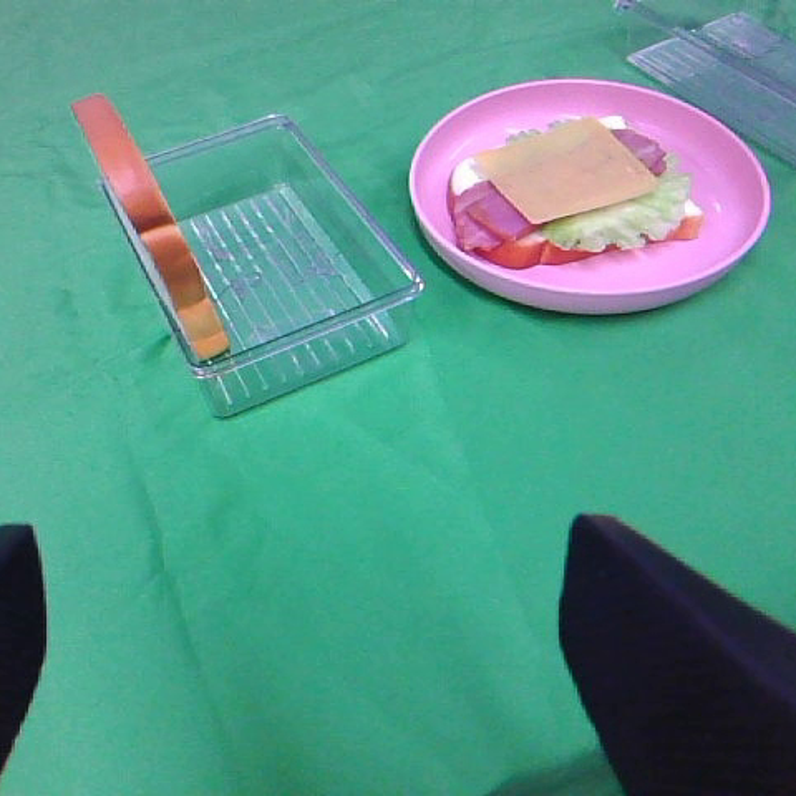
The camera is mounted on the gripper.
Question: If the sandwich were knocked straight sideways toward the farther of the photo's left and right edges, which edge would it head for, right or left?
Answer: left

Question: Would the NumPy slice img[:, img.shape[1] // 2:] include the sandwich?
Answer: yes

